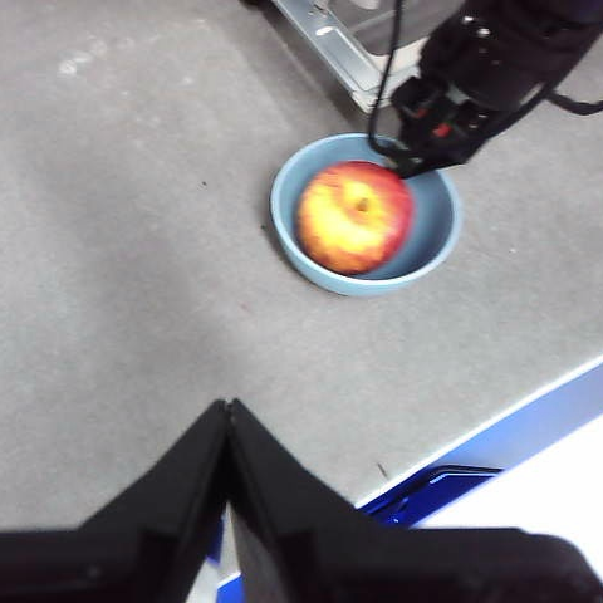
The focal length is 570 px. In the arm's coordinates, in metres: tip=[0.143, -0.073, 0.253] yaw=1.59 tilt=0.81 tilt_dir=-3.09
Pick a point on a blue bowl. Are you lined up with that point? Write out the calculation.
Blue bowl: pixel (434, 233)
Where the gripper would land, going straight down: (242, 531)
Error right in the image ≈ 0.132 m
Error up in the image ≈ 0.182 m
Image right, in the arm's axes = (cos(yaw), sin(yaw)) = (cos(1.59), sin(1.59)) = (-0.019, 1.000)
Image up, in the arm's axes = (-sin(yaw), cos(yaw)) = (-1.000, -0.019)
Move = error right · image right + error up · image up = 0.132 · (-0.019, 1.000) + 0.182 · (-1.000, -0.019) = (-0.185, 0.129) m
New position = tip + move = (0.143, -0.073) + (-0.185, 0.129) = (-0.042, 0.056) m
Distance to move = √((-0.185)² + 0.129²) = 0.226 m
Lined up (within 0.02 m)? 0.226 ≥ 0.02, so no
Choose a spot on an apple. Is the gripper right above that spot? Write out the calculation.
Apple: pixel (356, 207)
Where the gripper would land, going straight down: (242, 531)
Error right in the image ≈ 0.077 m
Error up in the image ≈ 0.188 m
Image right, in the arm's axes = (cos(yaw), sin(yaw)) = (cos(1.59), sin(1.59)) = (-0.019, 1.000)
Image up, in the arm's axes = (-sin(yaw), cos(yaw)) = (-1.000, -0.019)
Move = error right · image right + error up · image up = 0.077 · (-0.019, 1.000) + 0.188 · (-1.000, -0.019) = (-0.189, 0.073) m
New position = tip + move = (0.143, -0.073) + (-0.189, 0.073) = (-0.046, 0.000) m
Distance to move = √((-0.189)² + 0.073²) = 0.203 m
Lined up (within 0.02 m)? 0.203 ≥ 0.02, so no
